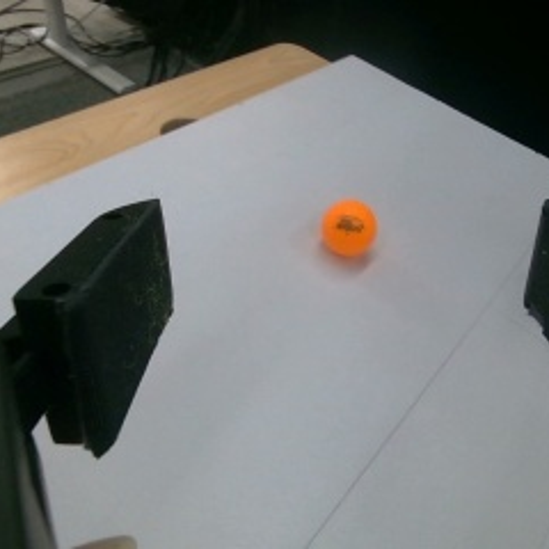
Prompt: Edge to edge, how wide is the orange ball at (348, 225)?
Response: I'd say 1.5 inches.

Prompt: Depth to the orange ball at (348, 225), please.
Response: Around 13.5 inches.

